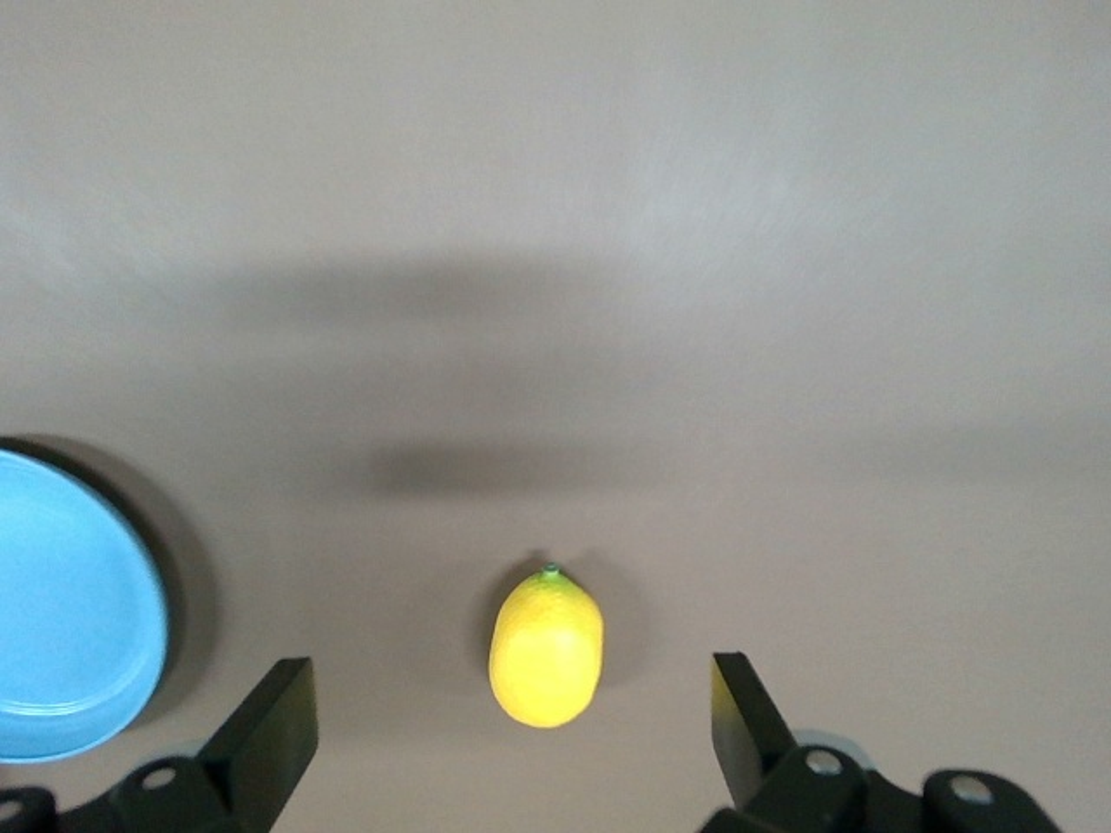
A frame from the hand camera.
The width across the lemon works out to 61 millimetres.
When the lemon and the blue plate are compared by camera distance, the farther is the blue plate.
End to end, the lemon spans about 88 millimetres.
